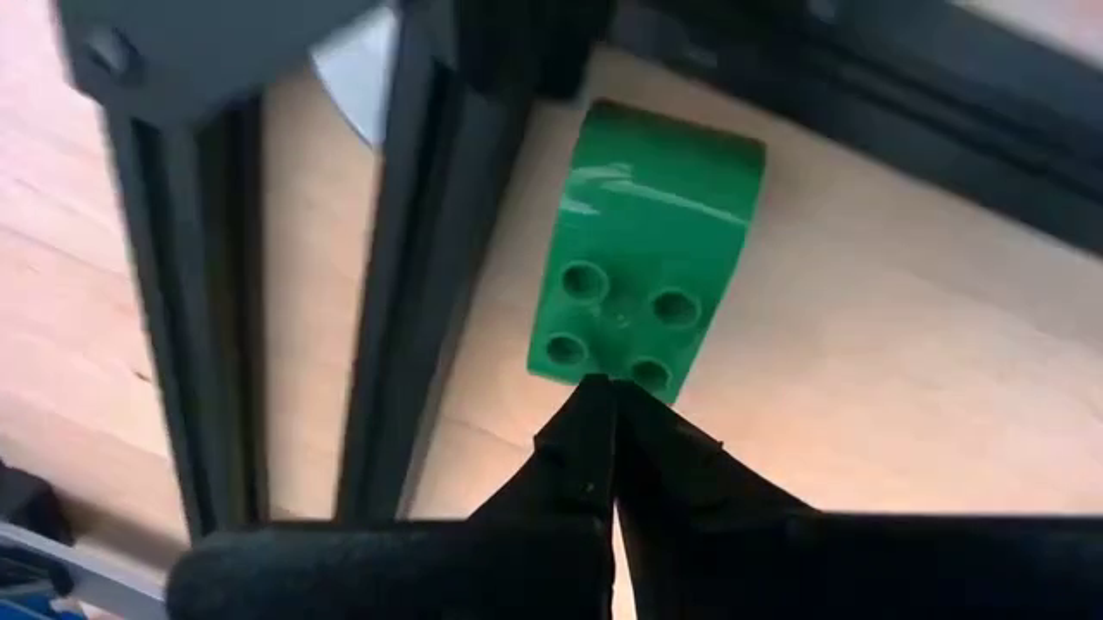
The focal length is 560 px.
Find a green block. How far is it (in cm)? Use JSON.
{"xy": [660, 192], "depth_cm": 9.4}
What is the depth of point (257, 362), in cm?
16.2
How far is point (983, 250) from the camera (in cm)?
10.1
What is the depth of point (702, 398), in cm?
13.7
